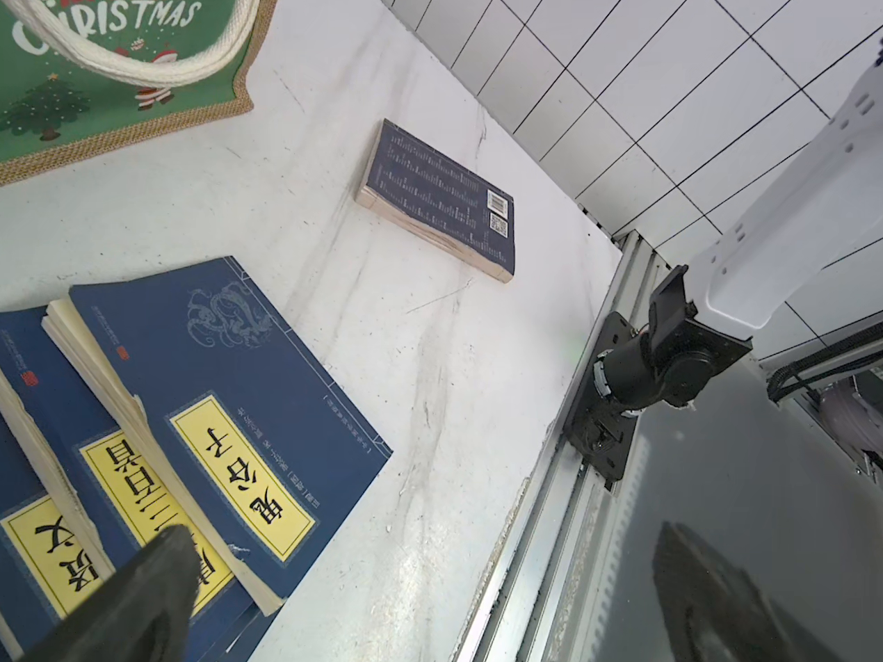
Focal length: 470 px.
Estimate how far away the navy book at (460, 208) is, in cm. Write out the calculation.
True span ≈ 18.4 cm
Edges: (369, 159), (514, 238)
Apparent span = √((514 - 369)² + (238 - 159)²) = 165 px
Depth = focal length × true span / apparent span = 470 × 18.4 / 165 = 52.4 cm
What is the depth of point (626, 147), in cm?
68.1
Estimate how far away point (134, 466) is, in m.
0.23
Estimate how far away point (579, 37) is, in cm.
64.5
